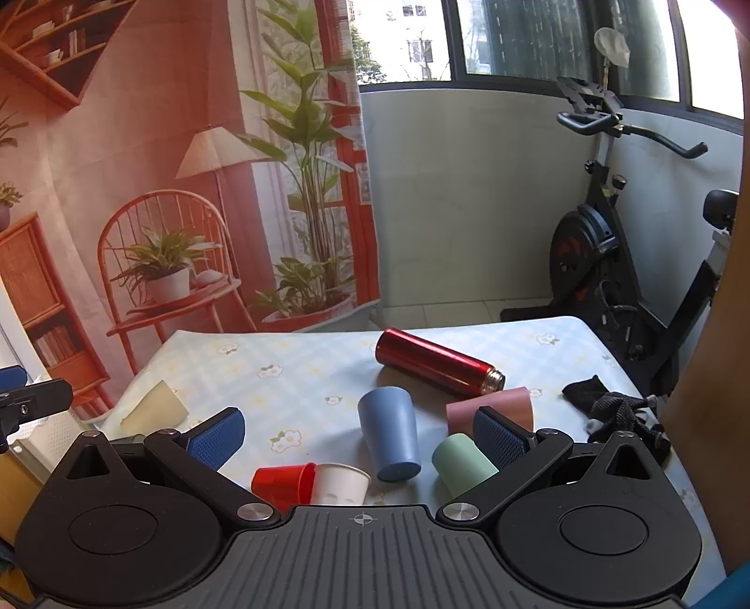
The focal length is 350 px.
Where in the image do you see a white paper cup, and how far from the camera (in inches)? <339, 483>, 14 inches
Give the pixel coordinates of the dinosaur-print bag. not visible
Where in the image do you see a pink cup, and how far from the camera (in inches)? <509, 404>, 16 inches
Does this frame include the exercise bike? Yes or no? yes
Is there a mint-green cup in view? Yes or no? yes
